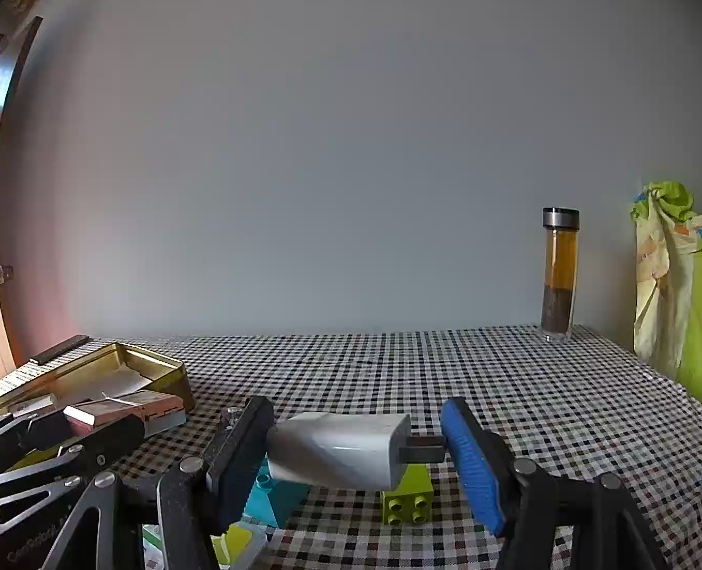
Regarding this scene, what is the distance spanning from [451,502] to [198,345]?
46.6 centimetres

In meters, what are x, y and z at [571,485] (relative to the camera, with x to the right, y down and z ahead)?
(0.059, 0.051, 0.056)

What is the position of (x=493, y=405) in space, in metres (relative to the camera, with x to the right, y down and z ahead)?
(0.146, 0.121, 0.285)

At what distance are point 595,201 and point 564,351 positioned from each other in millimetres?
302

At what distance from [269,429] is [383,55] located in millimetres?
565

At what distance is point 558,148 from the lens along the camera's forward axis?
1.459ft

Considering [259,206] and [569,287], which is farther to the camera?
[259,206]

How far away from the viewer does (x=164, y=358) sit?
32.1 centimetres

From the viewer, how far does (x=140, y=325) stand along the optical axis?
22.26 inches

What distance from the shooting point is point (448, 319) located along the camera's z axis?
51.4 cm

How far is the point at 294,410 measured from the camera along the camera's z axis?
305 mm

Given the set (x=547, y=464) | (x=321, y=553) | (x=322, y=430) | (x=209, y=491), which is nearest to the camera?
(x=209, y=491)

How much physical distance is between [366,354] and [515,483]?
38.1cm

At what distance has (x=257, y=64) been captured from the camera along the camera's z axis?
0.453m

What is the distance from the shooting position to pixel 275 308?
0.534 metres

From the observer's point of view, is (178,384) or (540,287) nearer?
(178,384)

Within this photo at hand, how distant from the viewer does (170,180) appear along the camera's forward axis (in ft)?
1.659
